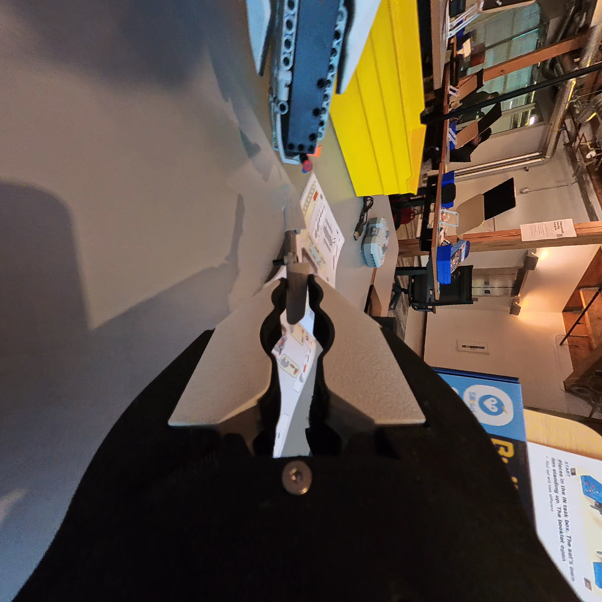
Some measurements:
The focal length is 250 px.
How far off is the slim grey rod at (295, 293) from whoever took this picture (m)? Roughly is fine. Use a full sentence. The slim grey rod at (295, 293) is at a depth of 0.14 meters.
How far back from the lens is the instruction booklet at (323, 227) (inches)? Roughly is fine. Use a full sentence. The instruction booklet at (323, 227) has a depth from the camera of 14 inches.
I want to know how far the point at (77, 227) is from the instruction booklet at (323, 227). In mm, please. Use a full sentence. The segment joining the point at (77, 227) and the instruction booklet at (323, 227) has a length of 276 millimeters.
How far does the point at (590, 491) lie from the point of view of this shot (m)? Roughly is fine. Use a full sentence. Relative to the camera, the point at (590, 491) sits at a depth of 0.31 meters.
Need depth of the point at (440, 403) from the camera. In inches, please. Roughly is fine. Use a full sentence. From the lens, the point at (440, 403) is about 3 inches away.
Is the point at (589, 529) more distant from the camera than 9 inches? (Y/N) Y
